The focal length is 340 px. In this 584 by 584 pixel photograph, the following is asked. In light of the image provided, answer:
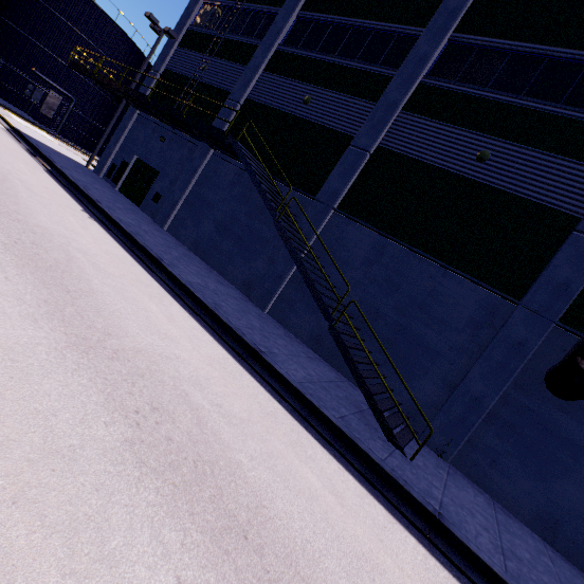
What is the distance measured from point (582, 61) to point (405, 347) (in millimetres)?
10364

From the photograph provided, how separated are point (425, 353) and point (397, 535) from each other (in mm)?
6417

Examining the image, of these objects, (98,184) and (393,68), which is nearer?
(393,68)

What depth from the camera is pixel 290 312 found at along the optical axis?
13382 mm

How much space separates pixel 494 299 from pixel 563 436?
3.92 metres

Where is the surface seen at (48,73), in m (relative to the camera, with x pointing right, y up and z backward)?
(-22.88, 20.44, -31.51)

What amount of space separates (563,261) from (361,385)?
21.9 feet

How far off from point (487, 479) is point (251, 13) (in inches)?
932

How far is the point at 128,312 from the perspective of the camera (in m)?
6.70

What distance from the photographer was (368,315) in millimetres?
11945

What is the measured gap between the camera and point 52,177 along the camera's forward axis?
14096 mm

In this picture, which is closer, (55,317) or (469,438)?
(55,317)

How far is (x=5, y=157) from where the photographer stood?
486 inches

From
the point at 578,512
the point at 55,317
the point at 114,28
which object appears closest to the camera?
the point at 55,317

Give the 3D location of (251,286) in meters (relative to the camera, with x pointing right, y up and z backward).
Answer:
(-1.77, 0.24, -14.52)

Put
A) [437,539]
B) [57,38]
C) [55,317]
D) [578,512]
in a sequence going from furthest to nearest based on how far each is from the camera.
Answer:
1. [57,38]
2. [578,512]
3. [437,539]
4. [55,317]

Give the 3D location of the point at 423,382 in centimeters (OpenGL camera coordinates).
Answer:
(413, -285, -1070)

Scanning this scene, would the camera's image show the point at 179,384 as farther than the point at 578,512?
No

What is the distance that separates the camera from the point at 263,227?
1488cm

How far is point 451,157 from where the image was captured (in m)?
11.9

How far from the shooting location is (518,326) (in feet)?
31.9

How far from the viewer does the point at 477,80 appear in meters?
12.2

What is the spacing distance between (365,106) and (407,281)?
24.9 ft
